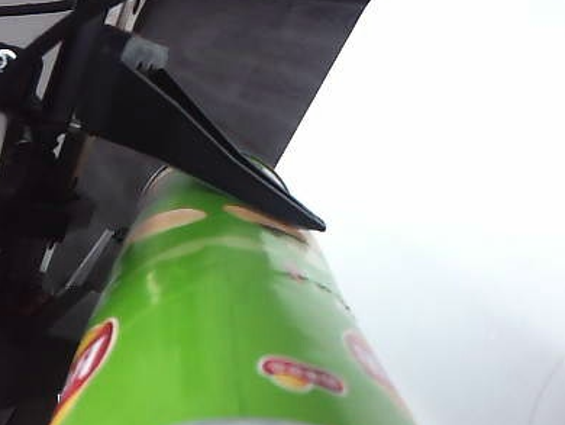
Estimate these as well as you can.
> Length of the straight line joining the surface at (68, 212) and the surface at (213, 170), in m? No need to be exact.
Around 0.05 meters, point to point.
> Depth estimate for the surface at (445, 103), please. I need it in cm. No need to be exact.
Approximately 48 centimeters.
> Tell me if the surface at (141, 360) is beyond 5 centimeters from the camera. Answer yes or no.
Yes.
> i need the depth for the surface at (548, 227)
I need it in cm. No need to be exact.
Approximately 37 centimeters.
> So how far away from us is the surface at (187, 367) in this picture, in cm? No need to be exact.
Approximately 10 centimeters.
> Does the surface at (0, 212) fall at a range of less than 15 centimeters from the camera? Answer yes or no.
No.
